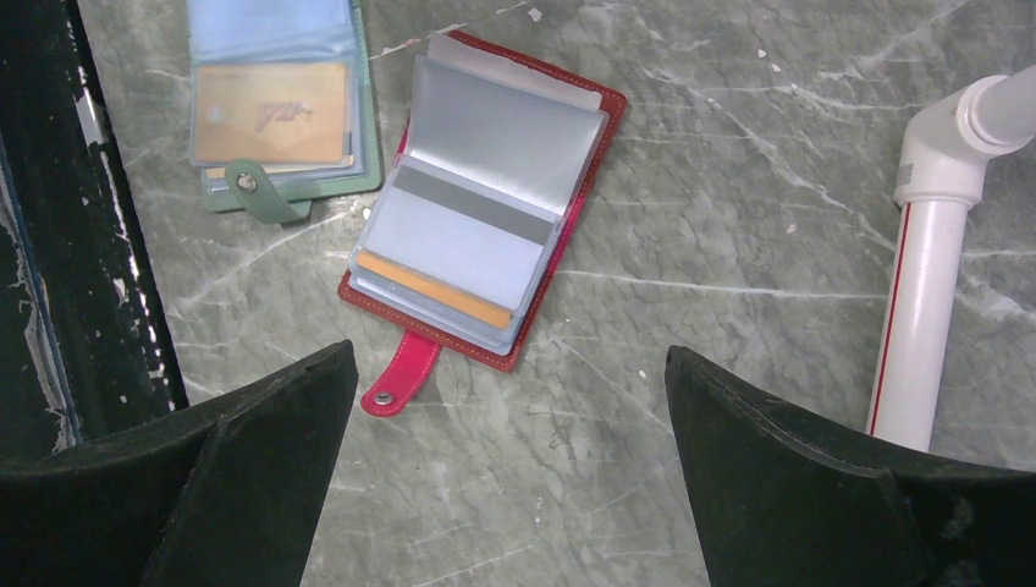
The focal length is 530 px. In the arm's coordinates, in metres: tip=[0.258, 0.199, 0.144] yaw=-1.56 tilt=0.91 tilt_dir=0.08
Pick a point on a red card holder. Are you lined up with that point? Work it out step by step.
Red card holder: pixel (408, 372)
Going straight down, the gripper lands at: (541, 334)
Error right in the image: about -0.070 m
Error up in the image: about -0.019 m
Image right, in the arm's axes = (cos(yaw), sin(yaw)) = (cos(-1.56), sin(-1.56)) = (0.011, -1.000)
Image up, in the arm's axes = (-sin(yaw), cos(yaw)) = (1.000, 0.011)
Move = error right * image right + error up * image up = -0.070 * (0.011, -1.000) + (-0.019) * (1.000, 0.011) = (-0.020, 0.070) m
Target = tip + move = (0.258, 0.199) + (-0.020, 0.070) = (0.238, 0.269) m
Distance to move = sqrt((-0.020)^2 + 0.070^2) = 0.073 m
Lined up (within 0.02 m)? 0.073 >= 0.02, so no
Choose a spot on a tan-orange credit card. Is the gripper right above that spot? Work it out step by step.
Tan-orange credit card: pixel (271, 109)
Going straight down, the gripper lands at: (541, 334)
Error right in the image: about -0.148 m
Error up in the image: about 0.124 m
Image right, in the arm's axes = (cos(yaw), sin(yaw)) = (cos(-1.56), sin(-1.56)) = (0.011, -1.000)
Image up, in the arm's axes = (-sin(yaw), cos(yaw)) = (1.000, 0.011)
Move = error right * image right + error up * image up = -0.148 * (0.011, -1.000) + 0.124 * (1.000, 0.011) = (0.122, 0.149) m
Target = tip + move = (0.258, 0.199) + (0.122, 0.149) = (0.380, 0.348) m
Distance to move = sqrt(0.122^2 + 0.149^2) = 0.193 m
Lined up (within 0.02 m)? 0.193 >= 0.02, so no
